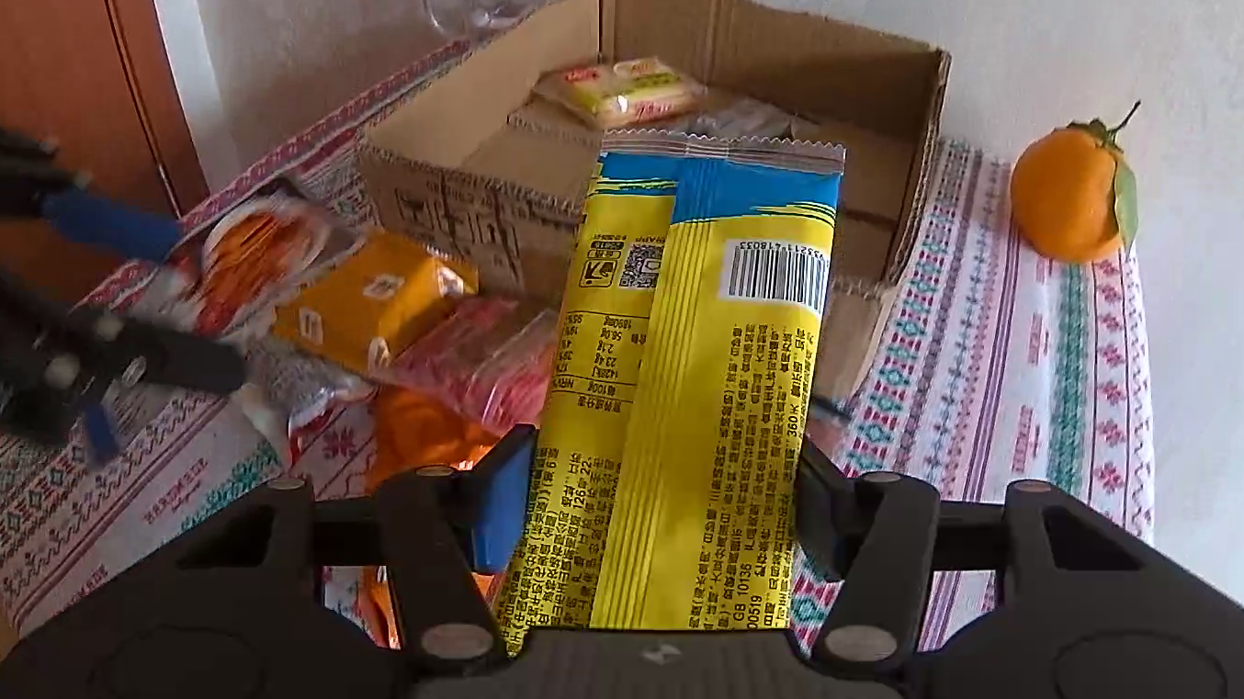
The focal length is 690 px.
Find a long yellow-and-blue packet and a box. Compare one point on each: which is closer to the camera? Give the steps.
Long yellow-and-blue packet: pixel (701, 535), depth ≈ 11.6 cm
Box: pixel (507, 150), depth ≈ 40.2 cm
Comparison: 11.6 < 40.2
Answer: long yellow-and-blue packet
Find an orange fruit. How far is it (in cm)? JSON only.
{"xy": [1074, 187], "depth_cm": 34.4}
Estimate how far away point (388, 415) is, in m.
0.27
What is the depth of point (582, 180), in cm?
38.3
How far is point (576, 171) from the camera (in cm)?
38.8
